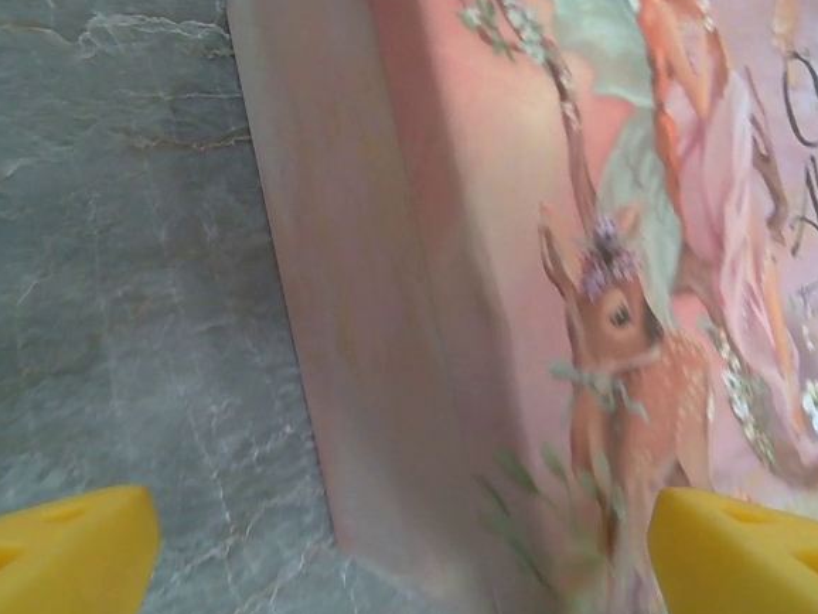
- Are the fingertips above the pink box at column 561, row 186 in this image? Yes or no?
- No.
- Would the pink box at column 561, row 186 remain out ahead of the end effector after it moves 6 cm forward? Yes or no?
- No.
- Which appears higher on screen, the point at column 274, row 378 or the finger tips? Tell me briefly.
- The point at column 274, row 378 is higher in the image.
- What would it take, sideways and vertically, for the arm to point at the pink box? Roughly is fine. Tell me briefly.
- 3 cm right and 5 cm up.
